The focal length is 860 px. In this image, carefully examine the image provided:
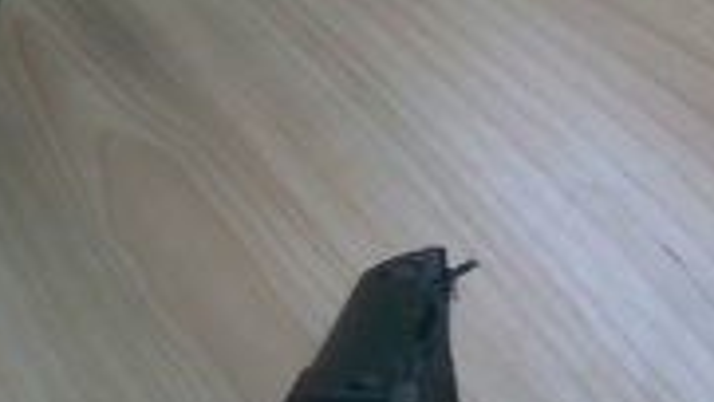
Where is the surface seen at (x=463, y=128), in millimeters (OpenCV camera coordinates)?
(27, -18, 212)

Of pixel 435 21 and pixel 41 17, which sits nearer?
pixel 435 21

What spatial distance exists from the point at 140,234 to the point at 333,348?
0.497ft

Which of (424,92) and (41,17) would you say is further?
(41,17)

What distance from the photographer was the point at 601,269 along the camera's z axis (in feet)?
0.59

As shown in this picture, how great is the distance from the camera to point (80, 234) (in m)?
0.23

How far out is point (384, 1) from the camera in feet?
0.79

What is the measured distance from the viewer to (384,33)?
236 millimetres

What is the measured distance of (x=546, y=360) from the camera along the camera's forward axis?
17.4 cm

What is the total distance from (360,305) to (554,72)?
0.449 feet

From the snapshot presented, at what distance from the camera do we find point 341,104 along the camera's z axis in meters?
0.23

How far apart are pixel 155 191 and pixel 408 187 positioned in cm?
6.6

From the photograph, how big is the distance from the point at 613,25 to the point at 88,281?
5.66 inches

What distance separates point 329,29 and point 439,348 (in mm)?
166

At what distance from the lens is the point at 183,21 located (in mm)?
262

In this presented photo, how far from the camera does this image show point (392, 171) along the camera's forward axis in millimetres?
212

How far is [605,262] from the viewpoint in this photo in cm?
18.1

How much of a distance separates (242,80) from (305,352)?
0.274 feet

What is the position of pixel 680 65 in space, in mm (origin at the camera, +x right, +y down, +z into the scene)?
(79, -34, 201)

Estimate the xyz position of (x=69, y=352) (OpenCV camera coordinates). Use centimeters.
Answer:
(-6.5, 3.6, 21.4)
